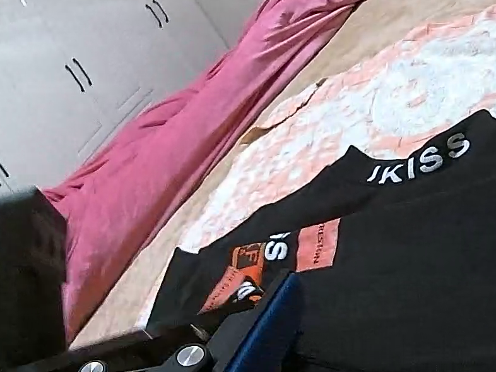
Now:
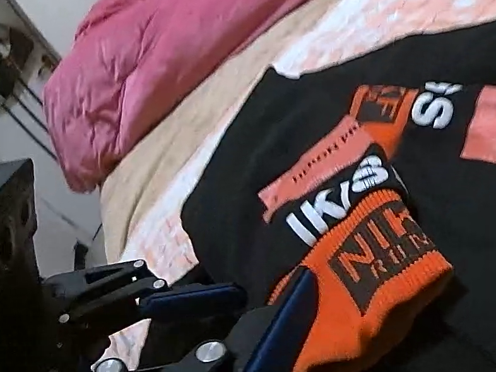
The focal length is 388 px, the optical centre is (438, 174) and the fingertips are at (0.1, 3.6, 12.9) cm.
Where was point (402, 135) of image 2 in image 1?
[262, 269]
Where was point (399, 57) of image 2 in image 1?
[257, 223]
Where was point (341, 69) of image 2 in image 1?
[223, 240]
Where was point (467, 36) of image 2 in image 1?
[294, 199]
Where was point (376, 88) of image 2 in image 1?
[244, 246]
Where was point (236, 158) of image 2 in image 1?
[168, 308]
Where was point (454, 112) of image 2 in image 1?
[287, 248]
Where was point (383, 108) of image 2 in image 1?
[250, 256]
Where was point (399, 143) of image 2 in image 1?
[262, 274]
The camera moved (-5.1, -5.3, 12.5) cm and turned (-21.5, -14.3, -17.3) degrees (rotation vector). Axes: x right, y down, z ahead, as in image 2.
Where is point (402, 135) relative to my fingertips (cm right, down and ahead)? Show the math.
Same point in image 1: (262, 269)
Lens distortion: too large to triangulate
Depth by eye ≈ 20.7 cm
Right of the camera = (x − centre x) × depth / focal length = (402 − 438) × 20.7 / 388 = -1.9 cm
Down from the camera = (y − centre y) × depth / focal length = (135 − 174) × 20.7 / 388 = -2.1 cm
Offset = (right, down, depth) − fingertips = (-1.9, -2.1, 20.7) − (0.1, 3.6, 12.9) = (-2.0, -5.7, 7.8) cm
If I closed now, would that point be between the fingertips? no
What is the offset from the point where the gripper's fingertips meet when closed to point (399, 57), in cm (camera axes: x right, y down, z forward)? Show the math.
Same point in image 1: (257, 223)
Lens distortion: too large to triangulate
Depth by eye ≈ 25.1 cm
Right of the camera ≈ -2.6 cm
Down from the camera ≈ -7.8 cm
Offset = (right, down, depth) − fingertips = (-2.6, -7.8, 25.1) − (0.1, 3.6, 12.9) = (-2.7, -11.4, 12.2) cm
If I closed now, would that point be between the fingertips? no
